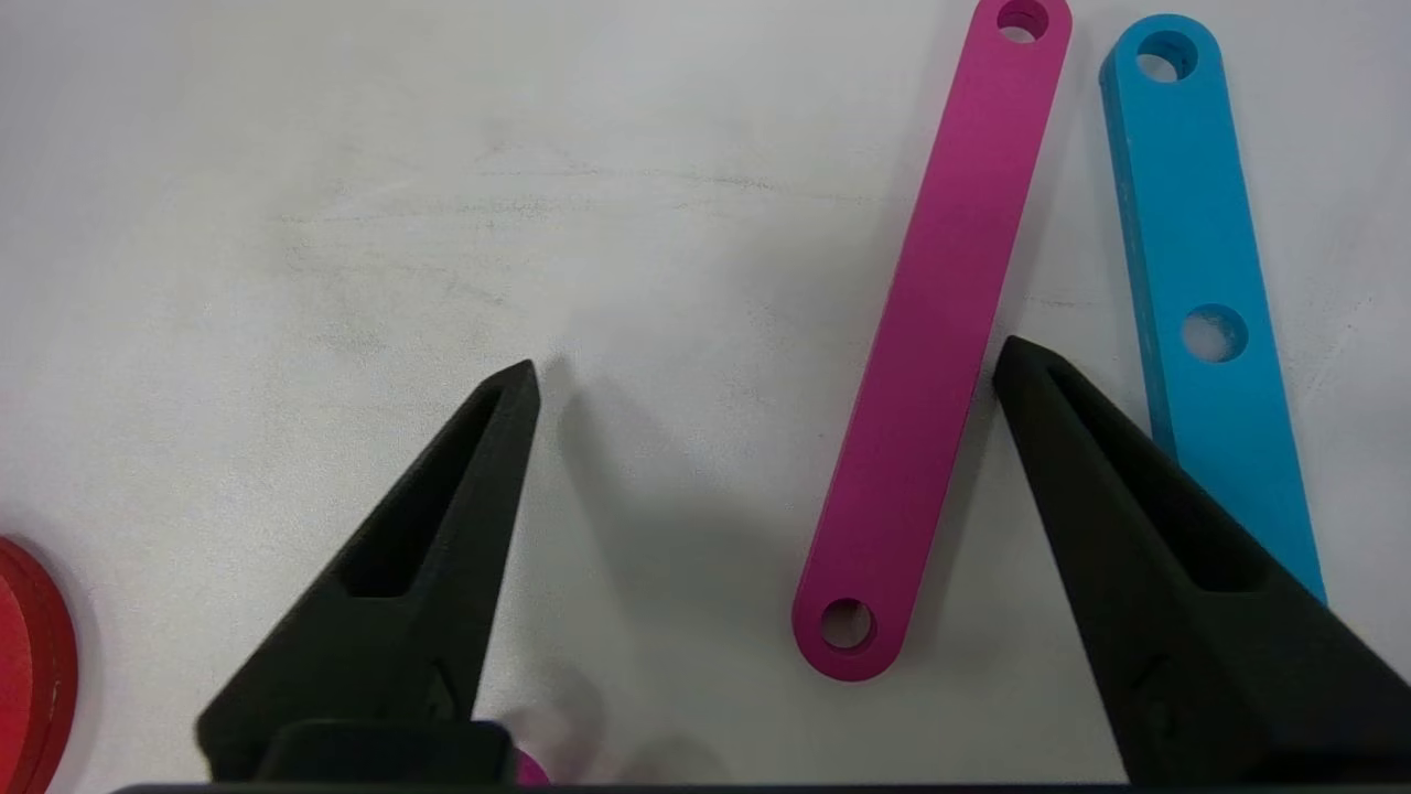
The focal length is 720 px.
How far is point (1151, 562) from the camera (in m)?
0.080
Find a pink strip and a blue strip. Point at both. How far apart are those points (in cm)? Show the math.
Pink strip: pixel (879, 519), depth ≈ 11.4 cm
Blue strip: pixel (1217, 404), depth ≈ 11.1 cm
Difference in the image plane ≈ 5.5 cm
Depth difference = 11.4 - 11.1 = 0.3 cm
Distance = √(difference in the image plane² + depth difference²) = √(5.5² + 0.3²) = 5.5 cm
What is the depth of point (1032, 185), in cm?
13.1
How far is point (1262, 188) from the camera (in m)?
0.127
